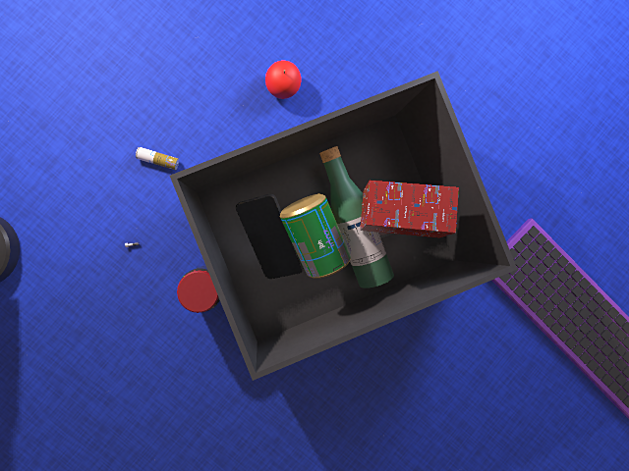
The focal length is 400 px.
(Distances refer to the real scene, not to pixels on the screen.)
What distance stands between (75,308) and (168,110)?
385 millimetres

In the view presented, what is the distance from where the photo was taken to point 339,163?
2.088 feet

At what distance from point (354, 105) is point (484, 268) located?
311 millimetres

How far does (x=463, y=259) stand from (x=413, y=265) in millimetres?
84

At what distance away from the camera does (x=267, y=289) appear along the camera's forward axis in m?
0.707

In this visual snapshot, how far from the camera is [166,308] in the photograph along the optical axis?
686 mm

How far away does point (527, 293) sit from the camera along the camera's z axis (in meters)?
0.754

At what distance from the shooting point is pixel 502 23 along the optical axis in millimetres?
773

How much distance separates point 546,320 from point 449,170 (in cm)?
35.0

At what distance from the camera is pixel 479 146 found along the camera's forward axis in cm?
76.4

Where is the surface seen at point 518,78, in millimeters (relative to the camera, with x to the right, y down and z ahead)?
(375, -292, 776)

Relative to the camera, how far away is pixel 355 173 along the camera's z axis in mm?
730

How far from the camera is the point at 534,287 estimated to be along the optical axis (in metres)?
0.756

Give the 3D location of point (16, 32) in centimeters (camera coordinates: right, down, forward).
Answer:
(-52.1, -35.5, 65.8)

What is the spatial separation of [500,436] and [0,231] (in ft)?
3.099

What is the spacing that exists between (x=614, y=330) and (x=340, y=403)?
20.29 inches

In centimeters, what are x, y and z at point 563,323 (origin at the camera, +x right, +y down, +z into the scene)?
(44.6, 15.8, 76.3)

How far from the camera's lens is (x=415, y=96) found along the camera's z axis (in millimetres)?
648
